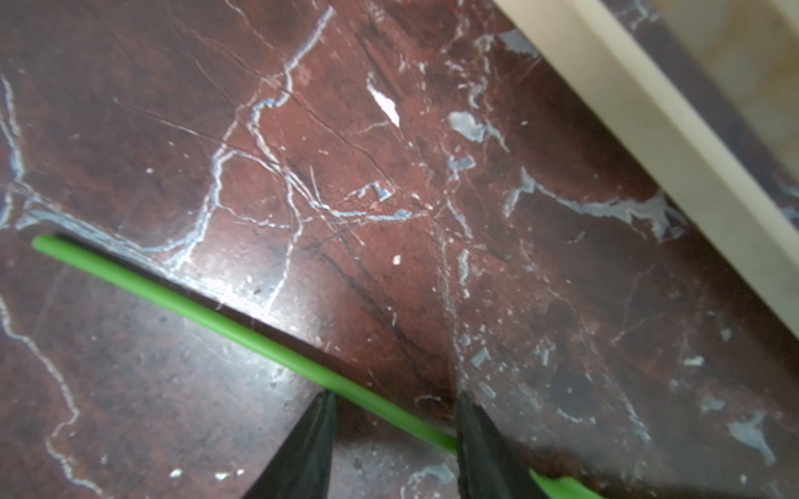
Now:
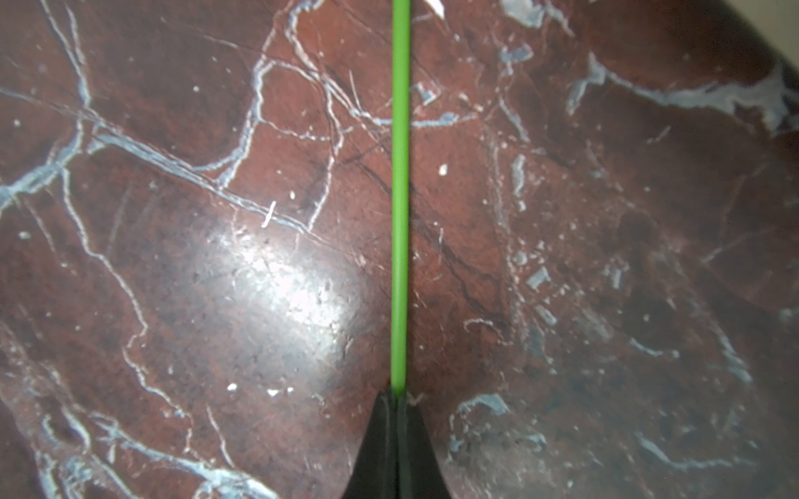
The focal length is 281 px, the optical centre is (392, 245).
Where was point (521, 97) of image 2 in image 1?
[465, 199]
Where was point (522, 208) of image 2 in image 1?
[466, 296]
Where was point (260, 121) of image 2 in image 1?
[218, 206]
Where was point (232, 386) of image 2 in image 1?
[176, 472]
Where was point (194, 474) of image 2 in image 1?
out of view
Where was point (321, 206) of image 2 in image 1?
[278, 290]
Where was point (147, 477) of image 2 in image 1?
out of view
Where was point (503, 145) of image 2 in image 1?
[450, 240]
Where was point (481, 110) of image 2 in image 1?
[431, 209]
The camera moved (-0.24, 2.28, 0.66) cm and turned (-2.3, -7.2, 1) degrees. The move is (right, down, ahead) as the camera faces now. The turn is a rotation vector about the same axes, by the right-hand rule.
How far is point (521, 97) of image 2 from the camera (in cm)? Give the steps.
In image 1: (465, 199)
Lens distortion: small, but non-square pixels can throw off triangulation
Depth by eye: about 8.4 cm
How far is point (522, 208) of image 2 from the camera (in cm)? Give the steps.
In image 1: (466, 296)
Lens distortion: small
Without the rotation = (466, 296) rotated by (2.3, 7.2, -1) degrees = (505, 285)
Parallax in y = 285 - 208 = 77 px
Pixels from centre = 285 - 245 = 40 px
Depth = (focal length * move down - pixels from centre * move ahead) / parallax = (281 * 2.28 - 40 * 0.66) / 77 = (640.68 - 26.4) / 77 = 614.28 / 77 = 8.0 cm
